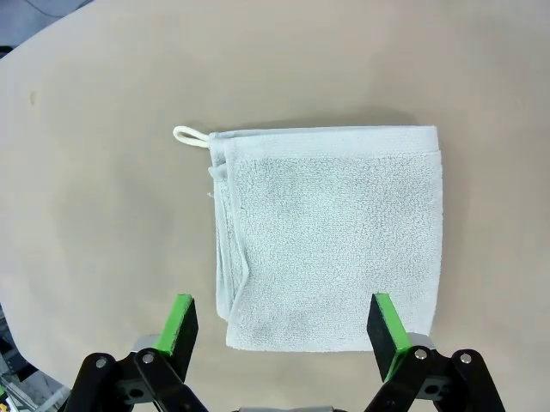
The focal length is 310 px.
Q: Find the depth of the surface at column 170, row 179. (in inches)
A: 10.9 inches
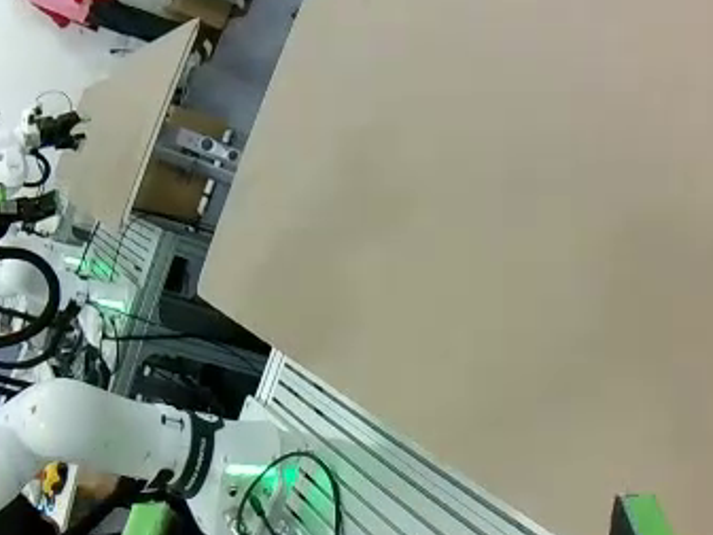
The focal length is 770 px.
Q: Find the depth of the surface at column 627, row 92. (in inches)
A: 23.0 inches
